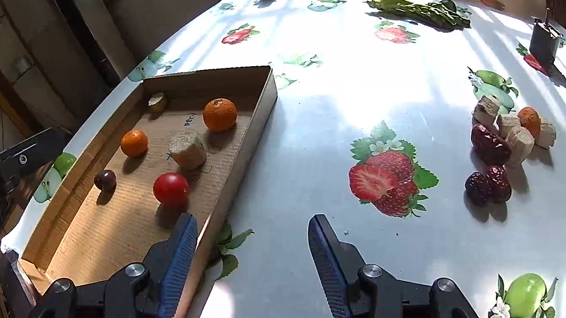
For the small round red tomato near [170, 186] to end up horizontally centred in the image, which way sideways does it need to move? right
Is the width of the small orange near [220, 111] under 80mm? yep
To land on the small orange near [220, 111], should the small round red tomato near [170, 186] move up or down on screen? up
